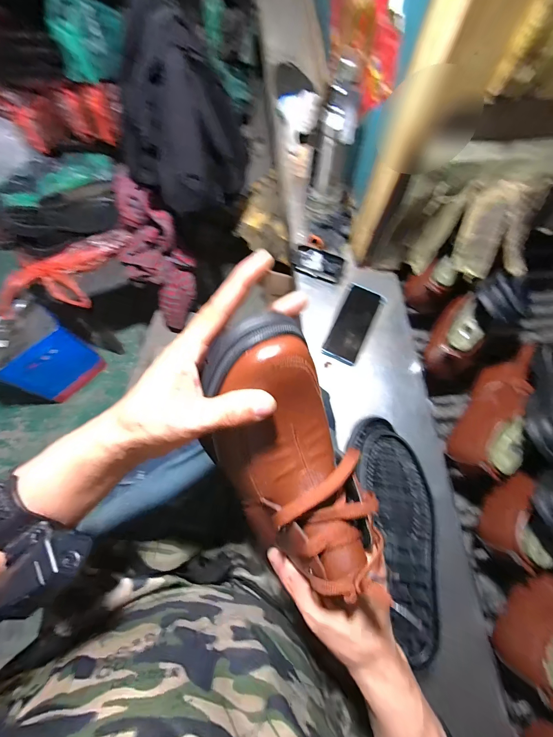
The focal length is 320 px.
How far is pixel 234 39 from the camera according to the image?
1.288 metres

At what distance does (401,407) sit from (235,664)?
0.435m

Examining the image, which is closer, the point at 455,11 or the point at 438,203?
the point at 455,11

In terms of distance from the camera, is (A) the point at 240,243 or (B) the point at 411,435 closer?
(B) the point at 411,435

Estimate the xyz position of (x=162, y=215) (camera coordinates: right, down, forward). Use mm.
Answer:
(-310, -414, 861)

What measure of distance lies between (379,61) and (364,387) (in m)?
0.509

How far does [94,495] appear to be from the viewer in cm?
24.5

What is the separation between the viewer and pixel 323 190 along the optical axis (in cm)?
62.9

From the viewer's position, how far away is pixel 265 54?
34.33 inches

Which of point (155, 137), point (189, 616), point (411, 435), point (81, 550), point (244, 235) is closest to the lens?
point (81, 550)

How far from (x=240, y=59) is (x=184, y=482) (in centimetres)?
170.3

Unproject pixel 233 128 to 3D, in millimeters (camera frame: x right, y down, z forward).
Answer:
(-98, -541, 717)

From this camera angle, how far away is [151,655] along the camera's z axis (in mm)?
251

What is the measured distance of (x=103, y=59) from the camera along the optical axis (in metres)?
0.946

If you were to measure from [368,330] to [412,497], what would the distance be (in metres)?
0.304

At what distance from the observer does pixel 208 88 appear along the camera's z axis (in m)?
0.603

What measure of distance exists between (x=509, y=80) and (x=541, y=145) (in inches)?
5.29

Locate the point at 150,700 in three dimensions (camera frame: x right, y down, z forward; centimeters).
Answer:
(-8.4, 22.1, 21.2)

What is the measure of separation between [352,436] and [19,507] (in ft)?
1.438

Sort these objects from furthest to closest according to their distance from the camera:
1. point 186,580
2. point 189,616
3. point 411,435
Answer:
point 411,435 > point 186,580 > point 189,616

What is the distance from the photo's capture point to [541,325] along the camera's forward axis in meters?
0.712

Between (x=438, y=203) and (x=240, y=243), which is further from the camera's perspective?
(x=240, y=243)

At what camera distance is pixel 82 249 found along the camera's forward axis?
2.911 ft
